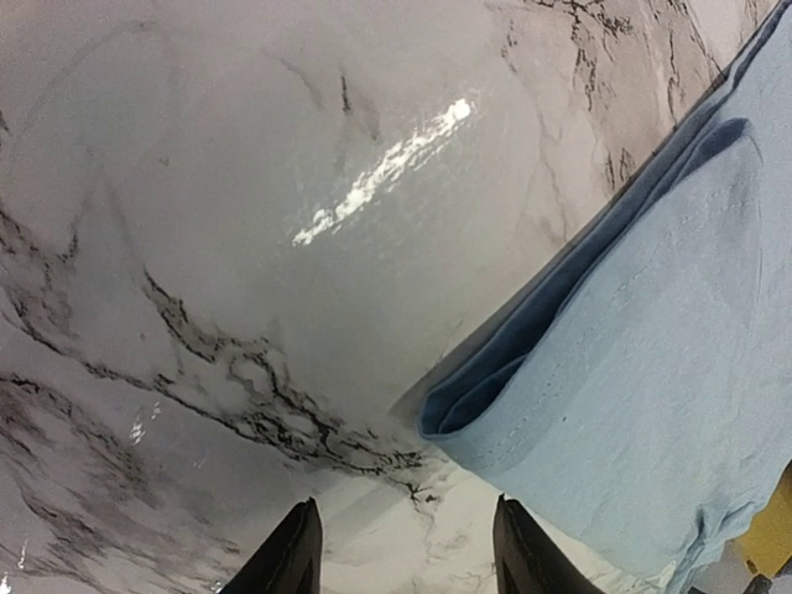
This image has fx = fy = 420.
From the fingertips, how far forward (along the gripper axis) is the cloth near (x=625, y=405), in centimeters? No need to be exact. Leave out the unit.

5

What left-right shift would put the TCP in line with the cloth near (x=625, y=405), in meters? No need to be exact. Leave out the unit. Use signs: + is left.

-0.08

